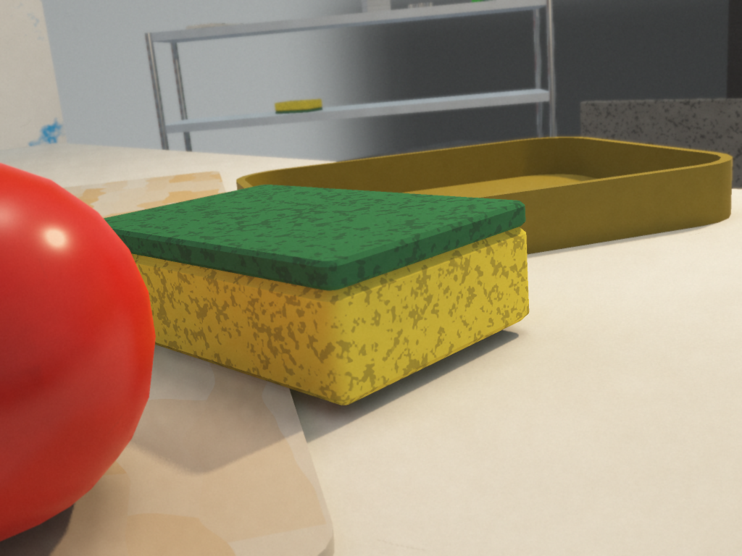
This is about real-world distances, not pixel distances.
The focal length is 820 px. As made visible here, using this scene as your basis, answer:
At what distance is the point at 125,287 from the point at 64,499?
0.032 metres

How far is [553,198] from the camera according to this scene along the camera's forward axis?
28.7cm

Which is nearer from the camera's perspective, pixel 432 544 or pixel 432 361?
pixel 432 544

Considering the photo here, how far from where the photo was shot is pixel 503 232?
0.200 meters

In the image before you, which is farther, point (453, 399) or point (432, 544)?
point (453, 399)

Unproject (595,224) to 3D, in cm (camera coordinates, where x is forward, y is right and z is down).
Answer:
(29.4, 8.0, -1.9)

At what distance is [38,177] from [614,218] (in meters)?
0.219

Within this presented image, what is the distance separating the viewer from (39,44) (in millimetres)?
1080

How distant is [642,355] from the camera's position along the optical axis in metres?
0.189

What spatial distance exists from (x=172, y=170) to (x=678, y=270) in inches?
18.91

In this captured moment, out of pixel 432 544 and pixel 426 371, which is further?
pixel 426 371

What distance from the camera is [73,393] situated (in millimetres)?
112

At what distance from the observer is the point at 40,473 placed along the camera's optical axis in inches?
4.39

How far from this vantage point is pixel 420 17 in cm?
167.6

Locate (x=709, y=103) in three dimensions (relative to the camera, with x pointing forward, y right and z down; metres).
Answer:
(2.295, 0.946, -0.488)

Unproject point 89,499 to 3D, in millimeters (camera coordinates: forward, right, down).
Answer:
(140, -48, 38)

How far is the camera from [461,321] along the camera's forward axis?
7.46 inches

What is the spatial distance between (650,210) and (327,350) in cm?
17.9

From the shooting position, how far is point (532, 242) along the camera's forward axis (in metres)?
0.289

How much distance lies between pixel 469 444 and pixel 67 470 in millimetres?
72

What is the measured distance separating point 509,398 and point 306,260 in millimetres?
51
